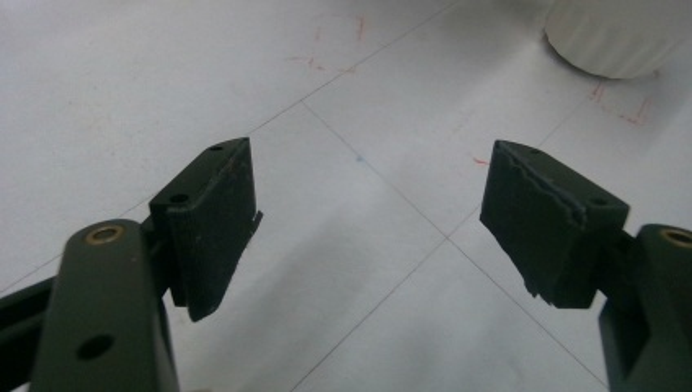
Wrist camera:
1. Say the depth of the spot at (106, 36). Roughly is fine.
roughly 187 millimetres
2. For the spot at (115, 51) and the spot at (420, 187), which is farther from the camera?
the spot at (115, 51)
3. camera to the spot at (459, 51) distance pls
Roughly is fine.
roughly 193 millimetres
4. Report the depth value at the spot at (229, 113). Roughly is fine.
roughly 168 millimetres
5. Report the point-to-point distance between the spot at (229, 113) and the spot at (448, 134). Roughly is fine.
roughly 104 millimetres
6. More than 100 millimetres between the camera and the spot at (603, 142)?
yes
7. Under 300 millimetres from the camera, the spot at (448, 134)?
yes
